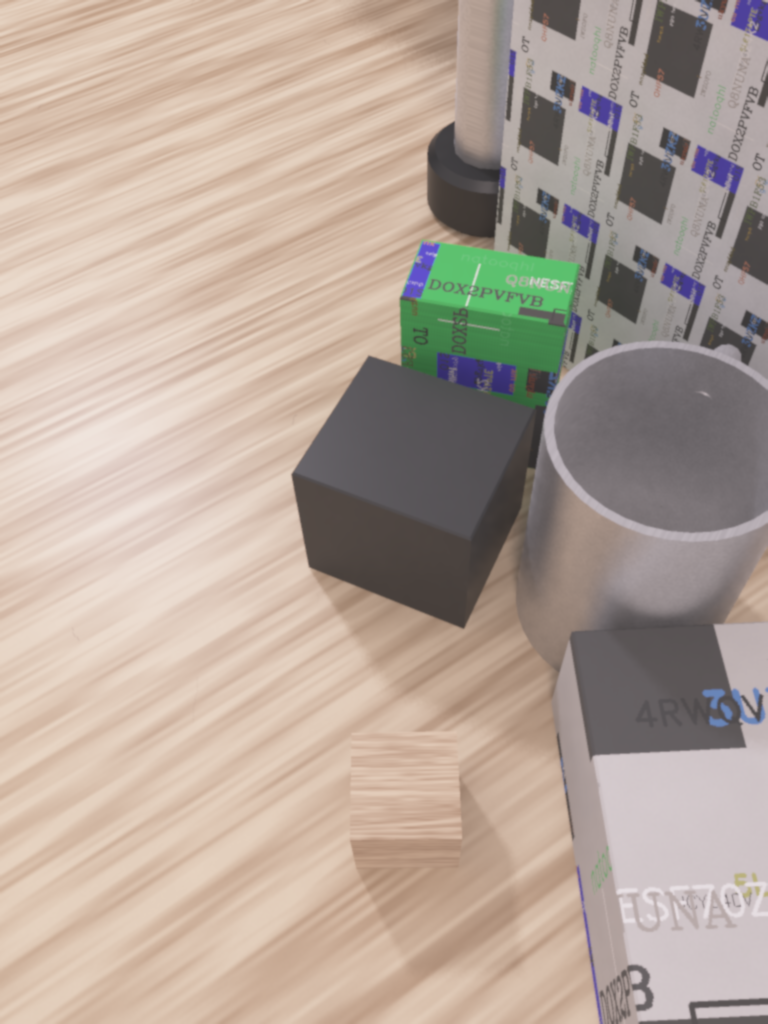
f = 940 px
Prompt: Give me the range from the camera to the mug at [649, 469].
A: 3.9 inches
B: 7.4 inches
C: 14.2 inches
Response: C: 14.2 inches

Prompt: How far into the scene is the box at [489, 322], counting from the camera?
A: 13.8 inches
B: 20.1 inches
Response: A: 13.8 inches

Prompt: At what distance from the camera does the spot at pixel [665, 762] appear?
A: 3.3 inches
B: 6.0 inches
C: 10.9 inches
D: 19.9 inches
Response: C: 10.9 inches

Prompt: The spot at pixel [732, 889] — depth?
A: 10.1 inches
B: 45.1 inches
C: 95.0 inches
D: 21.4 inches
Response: A: 10.1 inches

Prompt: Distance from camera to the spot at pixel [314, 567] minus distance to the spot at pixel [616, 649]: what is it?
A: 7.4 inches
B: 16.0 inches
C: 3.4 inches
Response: C: 3.4 inches

